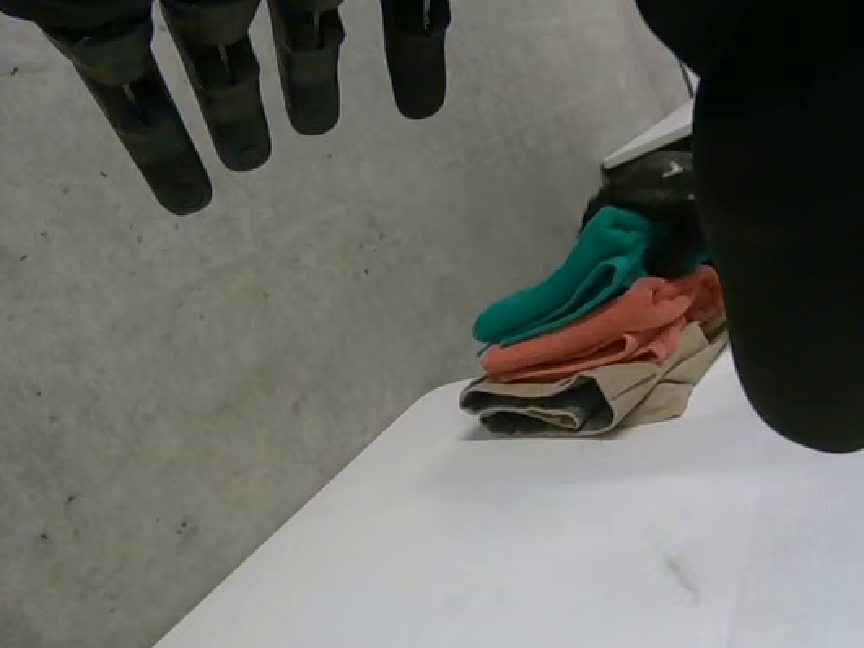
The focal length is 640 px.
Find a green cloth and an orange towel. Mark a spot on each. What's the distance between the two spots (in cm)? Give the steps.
Green cloth: at (602, 264), depth ~ 56.2 cm
Orange towel: at (638, 328), depth ~ 56.3 cm
Offset in the image plane ~ 6.4 cm
Depth offset = 56.3 - 56.2 = 0.1 cm
Distance = sqrt(offset in the image plane**2 + depth offset**2) = sqrt(6.4**2 + 0.1**2) = 6.4 cm
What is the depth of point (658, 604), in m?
0.38
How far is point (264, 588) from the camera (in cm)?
63.4
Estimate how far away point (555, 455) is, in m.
0.60
